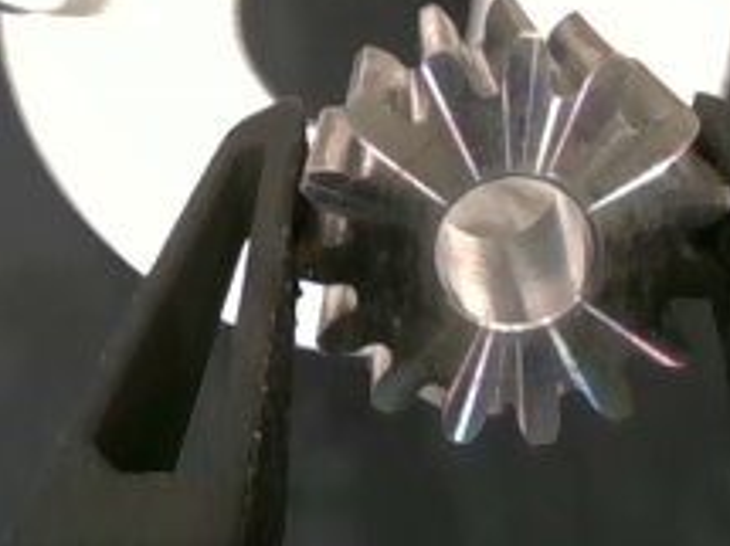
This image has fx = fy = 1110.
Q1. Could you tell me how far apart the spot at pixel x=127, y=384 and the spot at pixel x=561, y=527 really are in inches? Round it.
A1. 7 in

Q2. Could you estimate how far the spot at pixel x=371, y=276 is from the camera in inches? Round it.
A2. 4 in

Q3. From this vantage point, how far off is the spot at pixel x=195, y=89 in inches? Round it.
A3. 8 in

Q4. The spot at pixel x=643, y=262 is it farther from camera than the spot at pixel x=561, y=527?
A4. Nope

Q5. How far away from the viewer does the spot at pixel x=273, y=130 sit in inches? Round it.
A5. 4 in

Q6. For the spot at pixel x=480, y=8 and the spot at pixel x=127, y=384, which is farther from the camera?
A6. The spot at pixel x=480, y=8

